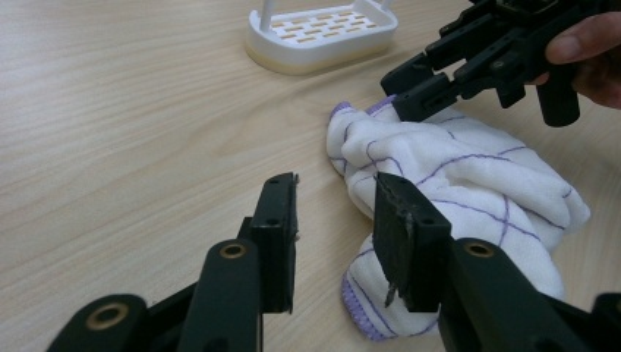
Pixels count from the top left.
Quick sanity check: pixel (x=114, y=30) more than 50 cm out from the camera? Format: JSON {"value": false}
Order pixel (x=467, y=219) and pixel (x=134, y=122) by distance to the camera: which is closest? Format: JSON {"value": "pixel (x=467, y=219)"}
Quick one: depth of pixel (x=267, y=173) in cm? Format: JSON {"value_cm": 19.2}
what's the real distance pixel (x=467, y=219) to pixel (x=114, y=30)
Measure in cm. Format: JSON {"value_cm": 27.3}
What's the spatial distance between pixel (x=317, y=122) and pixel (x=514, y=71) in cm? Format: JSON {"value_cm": 12.9}
